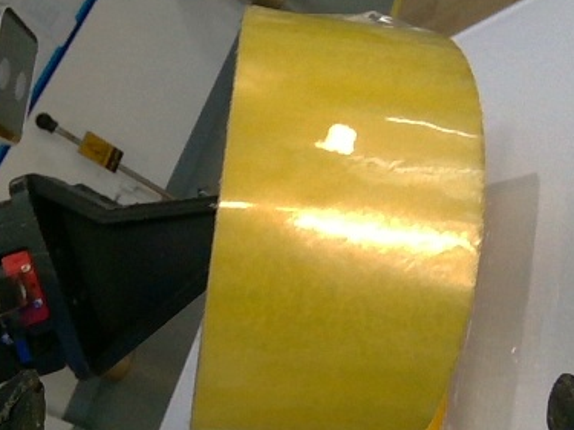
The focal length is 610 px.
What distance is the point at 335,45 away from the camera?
10.8cm

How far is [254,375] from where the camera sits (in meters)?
0.096

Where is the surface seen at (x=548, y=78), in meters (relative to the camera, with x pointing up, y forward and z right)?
(0.126, 0.591, 0.243)

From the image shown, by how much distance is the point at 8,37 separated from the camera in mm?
167

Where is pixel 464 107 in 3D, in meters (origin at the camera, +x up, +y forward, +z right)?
(0.018, 0.105, 0.029)

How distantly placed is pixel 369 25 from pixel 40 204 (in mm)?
93

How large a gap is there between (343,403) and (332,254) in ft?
0.084

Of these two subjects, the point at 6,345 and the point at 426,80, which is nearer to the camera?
the point at 426,80

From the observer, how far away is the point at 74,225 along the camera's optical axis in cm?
16.4

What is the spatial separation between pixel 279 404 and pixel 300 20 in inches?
2.66

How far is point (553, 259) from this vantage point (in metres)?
0.478

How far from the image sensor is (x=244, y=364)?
0.313 ft

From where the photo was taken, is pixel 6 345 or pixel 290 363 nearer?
pixel 290 363

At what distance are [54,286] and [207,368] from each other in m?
0.073

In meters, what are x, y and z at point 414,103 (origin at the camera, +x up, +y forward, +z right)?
(0.018, 0.103, 0.021)

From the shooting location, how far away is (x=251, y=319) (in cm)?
9.3

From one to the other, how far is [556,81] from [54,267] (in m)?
0.542

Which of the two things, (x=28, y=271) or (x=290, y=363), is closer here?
(x=290, y=363)

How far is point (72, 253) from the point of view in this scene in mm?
162

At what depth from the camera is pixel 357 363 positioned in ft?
0.313

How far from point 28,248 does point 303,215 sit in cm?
8.9
